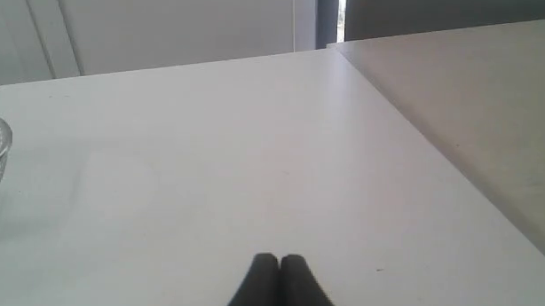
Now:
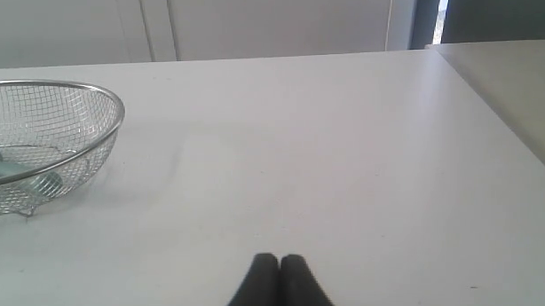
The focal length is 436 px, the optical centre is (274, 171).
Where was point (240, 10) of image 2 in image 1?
[142, 18]
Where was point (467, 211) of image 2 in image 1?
[370, 197]
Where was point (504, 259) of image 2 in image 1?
[405, 238]
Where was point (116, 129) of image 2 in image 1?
[4, 154]
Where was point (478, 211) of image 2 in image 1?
[381, 196]
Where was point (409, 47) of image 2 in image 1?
[315, 45]
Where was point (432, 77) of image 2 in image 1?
[334, 73]
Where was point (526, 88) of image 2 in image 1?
[418, 76]
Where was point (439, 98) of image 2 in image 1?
[341, 93]
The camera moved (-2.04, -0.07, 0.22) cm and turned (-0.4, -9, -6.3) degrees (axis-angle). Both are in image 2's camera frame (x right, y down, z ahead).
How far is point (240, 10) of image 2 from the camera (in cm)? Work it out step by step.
Same point in image 1: (142, 18)
Lens distortion: small
With the camera's turn undone = (142, 18) rotated by (0.4, 9, 6.3) degrees = (231, 10)
Parallax in x = 231 - 240 = -9 px, too small to triangulate
Estimated depth ≈ 106.6 cm
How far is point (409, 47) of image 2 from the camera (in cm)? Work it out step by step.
Same point in image 1: (315, 45)
Lens distortion: small
With the camera's turn undone = (315, 45) rotated by (0.4, 9, 6.3) degrees = (400, 47)
Parallax in x = 400 - 409 = -9 px, too small to triangulate
Estimated depth ≈ 113.4 cm
